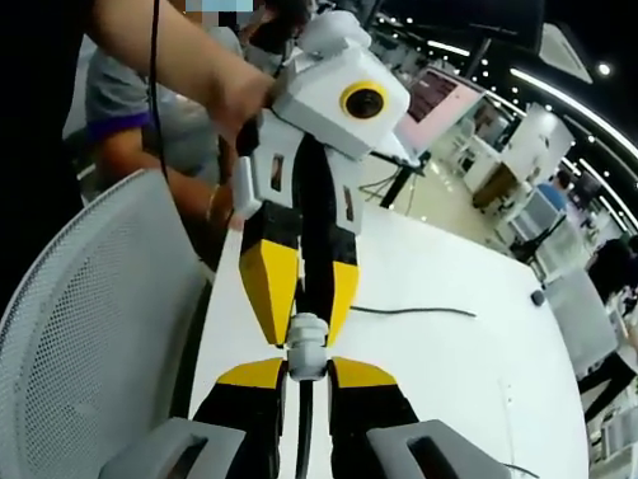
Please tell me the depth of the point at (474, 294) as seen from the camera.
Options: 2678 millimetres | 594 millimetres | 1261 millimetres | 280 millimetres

594 millimetres

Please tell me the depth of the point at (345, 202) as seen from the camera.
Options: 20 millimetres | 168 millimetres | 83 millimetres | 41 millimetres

168 millimetres

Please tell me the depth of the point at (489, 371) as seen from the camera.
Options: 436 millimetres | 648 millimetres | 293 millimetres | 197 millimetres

436 millimetres

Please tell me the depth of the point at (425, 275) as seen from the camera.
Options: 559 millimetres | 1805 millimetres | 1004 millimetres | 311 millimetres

559 millimetres

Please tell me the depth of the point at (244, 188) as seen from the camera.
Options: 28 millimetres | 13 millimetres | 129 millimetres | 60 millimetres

129 millimetres

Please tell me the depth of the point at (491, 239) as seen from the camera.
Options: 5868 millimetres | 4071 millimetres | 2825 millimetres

2825 millimetres

